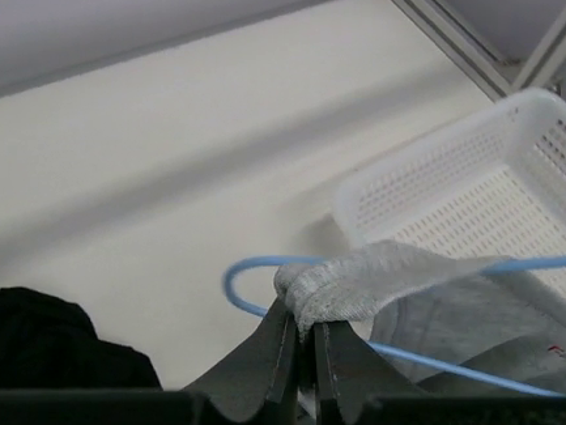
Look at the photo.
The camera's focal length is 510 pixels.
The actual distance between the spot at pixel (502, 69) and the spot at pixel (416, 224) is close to 11.3 in.
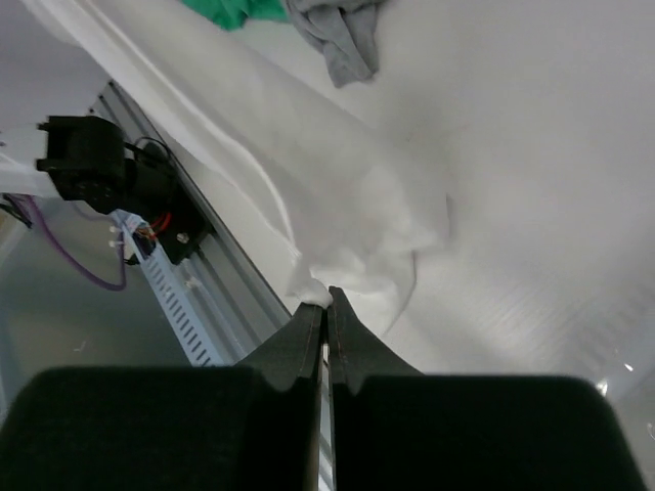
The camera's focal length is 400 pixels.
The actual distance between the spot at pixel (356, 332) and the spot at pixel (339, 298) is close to 1.3 in.
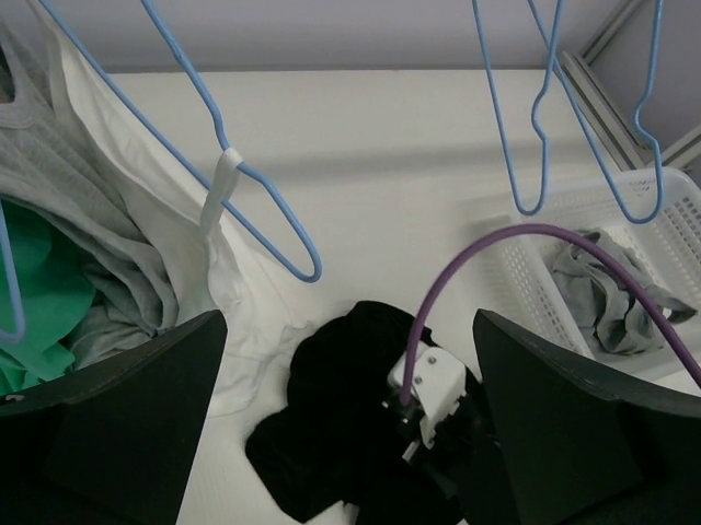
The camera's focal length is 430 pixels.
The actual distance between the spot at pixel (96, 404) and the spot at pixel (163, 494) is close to 1.6 in.
